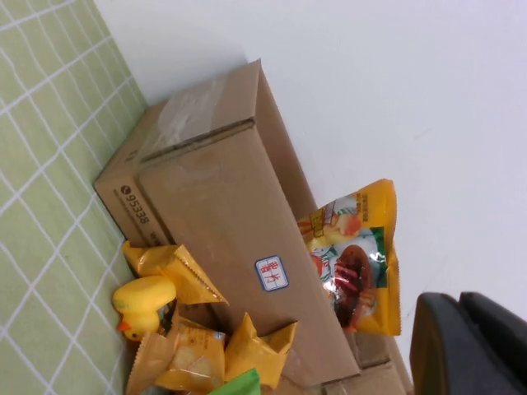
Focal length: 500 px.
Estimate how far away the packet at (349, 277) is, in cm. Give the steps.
Real span ≈ 14.5 cm
Opposite edges: (346, 196), (351, 330)
Apparent span = √((351 - 346)² + (330 - 196)²) = 134 px
Distance from the camera = focal length · real span / apparent span = 500 · 14.5 / 134 = 54.1 cm
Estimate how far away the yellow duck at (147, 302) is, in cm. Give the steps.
Real span ≈ 4.7 cm
Opposite edges: (122, 318), (174, 287)
Apparent span = √((174 - 122)² + (318 - 287)²) = 61 px
Distance from the camera = focal length · real span / apparent span = 500 · 4.7 / 61 = 38.5 cm
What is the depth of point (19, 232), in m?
0.318
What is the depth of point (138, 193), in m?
0.419
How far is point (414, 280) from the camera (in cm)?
73.0
